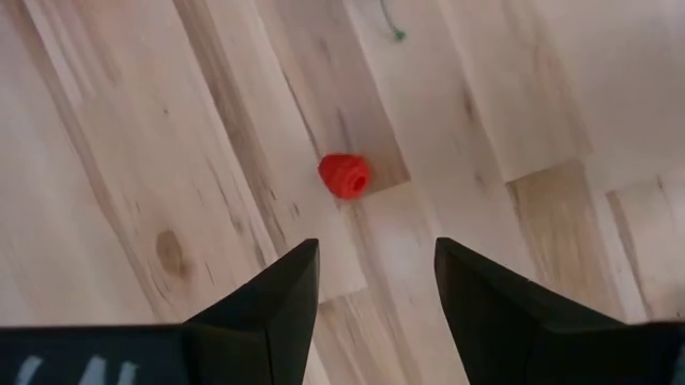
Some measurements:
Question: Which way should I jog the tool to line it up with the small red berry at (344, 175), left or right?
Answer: left

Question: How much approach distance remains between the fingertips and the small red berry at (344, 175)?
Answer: 68 millimetres

